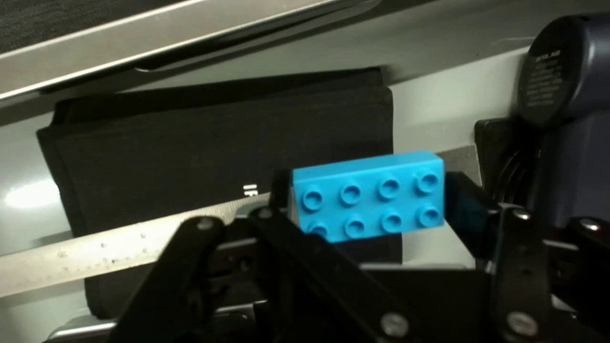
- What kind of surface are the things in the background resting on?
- A smooth, pale, shiny surface
- depth of point [411, 110]
- 248mm.
- Please report the distance between the lens and point [444, 292].
- 86mm.
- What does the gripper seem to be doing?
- It seems to be holding a blue toy brick between its fingers.
- camera to the blue block at [369, 209] distance pls
- 160mm.
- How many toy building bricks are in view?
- There is one toy building brick in view.
